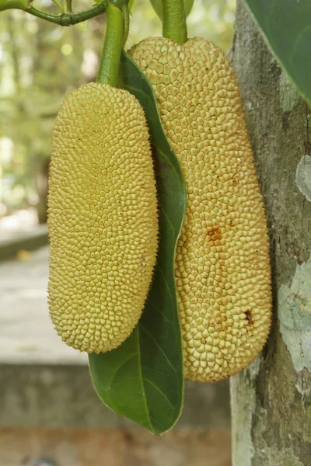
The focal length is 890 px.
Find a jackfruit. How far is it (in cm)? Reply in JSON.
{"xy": [213, 208], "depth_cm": 48.0}
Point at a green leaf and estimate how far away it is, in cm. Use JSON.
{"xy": [158, 326], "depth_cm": 48.8}
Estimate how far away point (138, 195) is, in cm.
45.7
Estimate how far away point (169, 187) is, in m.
0.479
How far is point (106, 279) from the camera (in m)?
0.450
